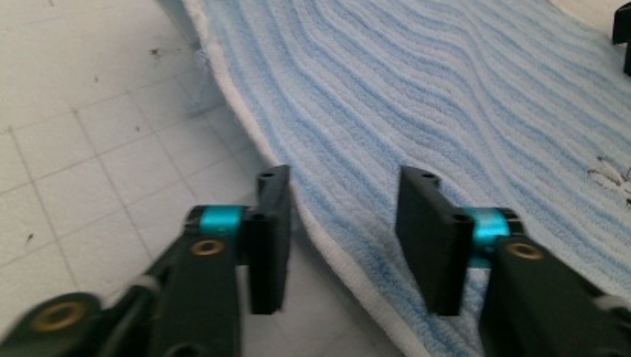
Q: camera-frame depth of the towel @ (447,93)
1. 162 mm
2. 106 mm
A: 1.
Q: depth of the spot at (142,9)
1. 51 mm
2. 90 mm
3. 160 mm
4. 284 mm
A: 3.
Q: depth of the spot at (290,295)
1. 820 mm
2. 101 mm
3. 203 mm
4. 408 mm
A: 2.
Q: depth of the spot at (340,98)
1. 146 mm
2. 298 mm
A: 1.
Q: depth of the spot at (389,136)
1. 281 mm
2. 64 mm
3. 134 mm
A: 3.
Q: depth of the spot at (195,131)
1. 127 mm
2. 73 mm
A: 1.
